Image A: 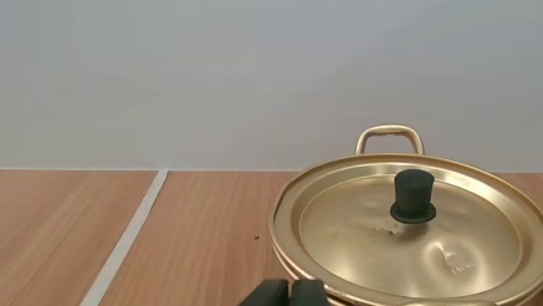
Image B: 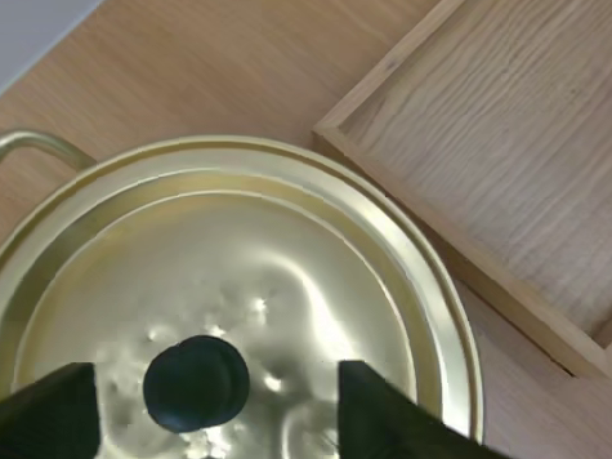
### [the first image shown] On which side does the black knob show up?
right

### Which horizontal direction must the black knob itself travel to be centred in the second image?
right

